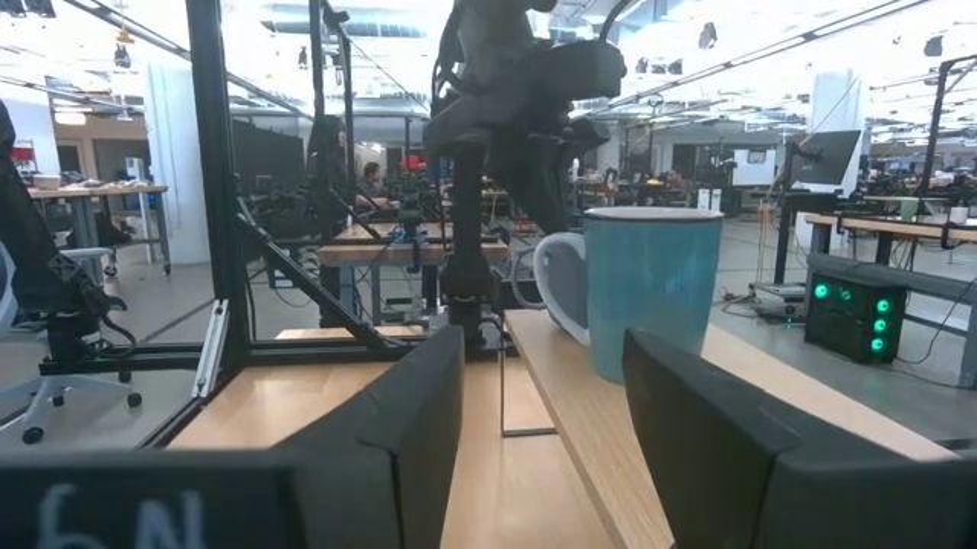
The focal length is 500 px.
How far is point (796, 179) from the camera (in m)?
4.242
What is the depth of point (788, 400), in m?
0.324
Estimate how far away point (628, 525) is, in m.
0.213
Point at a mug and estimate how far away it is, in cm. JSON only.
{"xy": [626, 275], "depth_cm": 32.2}
